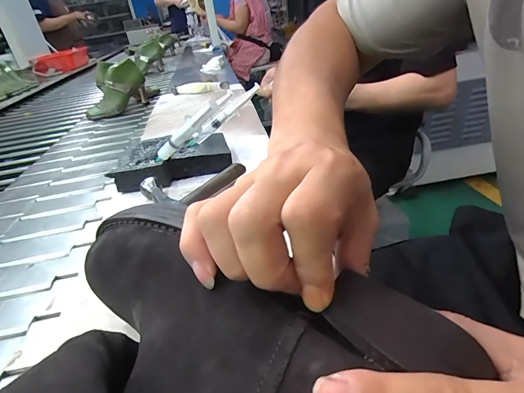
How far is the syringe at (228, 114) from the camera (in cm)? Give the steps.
Endpoints: (189, 145), (259, 86)
Physical size ≈ 14.4 cm
Size in pixels = sqrt((259 - 189)^2 + (145 - 86)^2) = 92 px
Focal length ≈ 330 px
Depth = focal length * physical size / size in pixels = 330 * 14.4 / 92 = 51.7 cm
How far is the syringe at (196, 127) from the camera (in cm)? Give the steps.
Endpoints: (228, 89), (159, 160)
Physical size ≈ 13.0 cm
Size in pixels = sqrt((228 - 159)^2 + (160 - 89)^2) = 99 px
Depth = focal length * physical size / size in pixels = 330 * 13.0 / 99 = 43.3 cm
